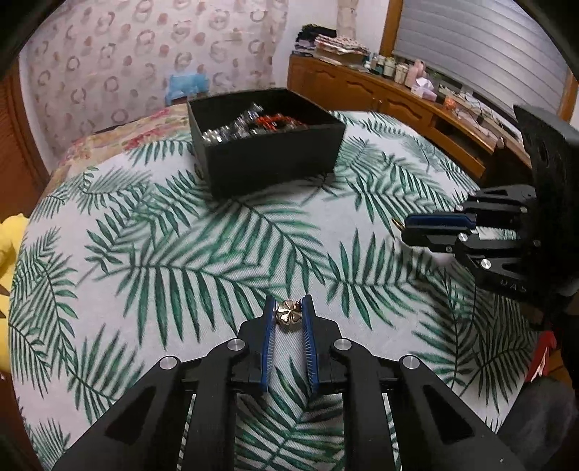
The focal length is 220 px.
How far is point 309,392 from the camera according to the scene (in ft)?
0.353

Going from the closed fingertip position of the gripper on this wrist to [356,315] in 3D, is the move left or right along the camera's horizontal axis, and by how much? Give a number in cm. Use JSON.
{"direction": "right", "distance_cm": 4.5}

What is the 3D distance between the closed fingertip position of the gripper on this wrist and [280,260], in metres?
0.036

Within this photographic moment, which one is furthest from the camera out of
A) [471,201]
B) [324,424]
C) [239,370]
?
[471,201]

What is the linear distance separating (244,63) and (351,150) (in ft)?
6.428

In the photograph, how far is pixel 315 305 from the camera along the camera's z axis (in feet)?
0.459

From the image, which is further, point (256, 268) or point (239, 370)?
point (256, 268)

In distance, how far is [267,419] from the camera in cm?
9.6

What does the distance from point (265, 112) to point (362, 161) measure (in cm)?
13.7

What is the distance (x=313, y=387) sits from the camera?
0.067m

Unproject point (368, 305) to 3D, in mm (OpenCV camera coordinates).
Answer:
(55, 41, 143)

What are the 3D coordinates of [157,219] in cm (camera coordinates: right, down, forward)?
(-11.2, -2.3, 16.5)

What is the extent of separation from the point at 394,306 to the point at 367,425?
11.6 cm

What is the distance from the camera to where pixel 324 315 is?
137 millimetres

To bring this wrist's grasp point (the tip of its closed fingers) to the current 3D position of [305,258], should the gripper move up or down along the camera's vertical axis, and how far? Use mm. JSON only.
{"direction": "up", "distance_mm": 26}

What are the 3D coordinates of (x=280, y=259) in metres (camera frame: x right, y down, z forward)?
(-0.006, 0.009, 0.157)

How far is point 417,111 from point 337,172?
1188 mm

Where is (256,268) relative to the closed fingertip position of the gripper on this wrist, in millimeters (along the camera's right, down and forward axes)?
(-23, -20, 20)

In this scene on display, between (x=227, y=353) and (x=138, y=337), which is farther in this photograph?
(x=138, y=337)

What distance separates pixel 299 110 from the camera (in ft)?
0.748

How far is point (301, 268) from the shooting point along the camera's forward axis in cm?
15.5

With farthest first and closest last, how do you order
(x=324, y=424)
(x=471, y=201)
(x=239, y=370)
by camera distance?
(x=471, y=201)
(x=324, y=424)
(x=239, y=370)

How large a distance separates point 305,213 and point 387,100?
53.95 inches

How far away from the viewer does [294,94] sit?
0.227 metres

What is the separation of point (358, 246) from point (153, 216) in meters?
0.174

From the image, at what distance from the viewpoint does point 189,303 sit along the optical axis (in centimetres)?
13.0
